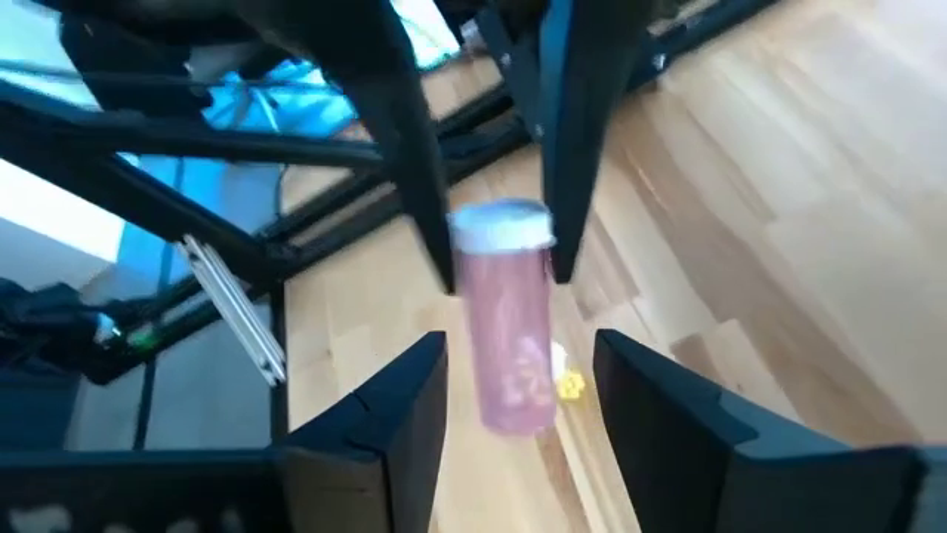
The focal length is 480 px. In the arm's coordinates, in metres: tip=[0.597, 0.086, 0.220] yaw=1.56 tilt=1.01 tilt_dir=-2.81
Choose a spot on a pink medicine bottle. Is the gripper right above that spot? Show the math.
Pink medicine bottle: at (506, 333)
Where the gripper would land: (679, 480)
Offset right in the image ≈ -0.009 m
Offset up in the image ≈ 0.009 m
Image right, in the arm's axes = (cos(yaw), sin(yaw)) = (cos(1.56), sin(1.56)) = (0.011, 1.000)
Image up, in the arm's axes = (-sin(yaw), cos(yaw)) = (-1.000, 0.011)
Move = offset right × image right + offset up × image up = -0.009 × (0.011, 1.000) + 0.009 × (-1.000, 0.011) = (-0.009, -0.009) m
Goal = tip + move = (0.597, 0.086) + (-0.009, -0.009) = (0.588, 0.077) m
Distance to move = √((-0.009)² + (-0.009)²) = 0.013 m
Lined up (within 0.02 m)? 0.013 < 0.02, so yes
